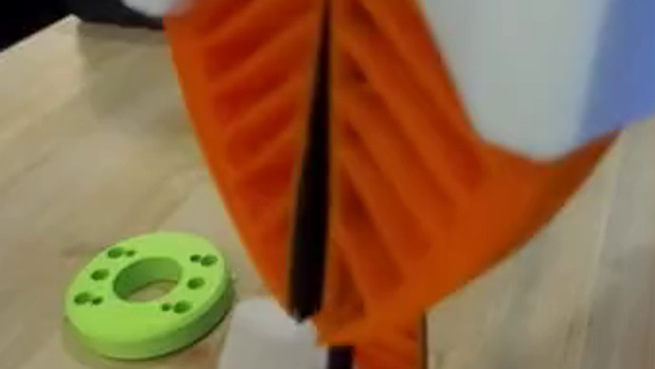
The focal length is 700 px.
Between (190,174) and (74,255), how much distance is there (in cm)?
10.4

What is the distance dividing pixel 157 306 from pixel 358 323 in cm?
27.8

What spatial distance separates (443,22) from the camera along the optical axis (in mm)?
95

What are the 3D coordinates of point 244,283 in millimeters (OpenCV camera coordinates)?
(-49, 60, 431)

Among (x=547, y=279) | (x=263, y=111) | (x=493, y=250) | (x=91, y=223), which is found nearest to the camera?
(x=493, y=250)

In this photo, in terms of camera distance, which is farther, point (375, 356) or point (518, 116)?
point (375, 356)

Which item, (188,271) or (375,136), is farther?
(188,271)

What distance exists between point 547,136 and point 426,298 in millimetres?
44

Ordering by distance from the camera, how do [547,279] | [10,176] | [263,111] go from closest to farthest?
[263,111] → [547,279] → [10,176]

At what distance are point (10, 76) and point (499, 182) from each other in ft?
2.24

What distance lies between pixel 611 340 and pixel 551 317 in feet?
0.11

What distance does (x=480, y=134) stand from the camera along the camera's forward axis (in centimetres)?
9.5

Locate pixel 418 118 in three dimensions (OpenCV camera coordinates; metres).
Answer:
(0.015, -0.010, 0.112)

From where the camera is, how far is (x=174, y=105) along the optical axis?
0.63 meters

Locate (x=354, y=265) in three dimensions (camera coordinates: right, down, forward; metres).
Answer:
(0.005, 0.015, 0.128)

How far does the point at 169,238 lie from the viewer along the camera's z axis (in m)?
0.44

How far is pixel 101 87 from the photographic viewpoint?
26.17 inches

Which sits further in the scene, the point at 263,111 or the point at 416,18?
the point at 263,111

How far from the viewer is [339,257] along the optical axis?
0.13 meters

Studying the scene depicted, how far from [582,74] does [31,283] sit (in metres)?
0.43

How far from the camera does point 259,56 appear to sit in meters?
0.14

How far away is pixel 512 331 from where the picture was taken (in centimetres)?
37.6

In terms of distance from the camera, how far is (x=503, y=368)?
357 mm
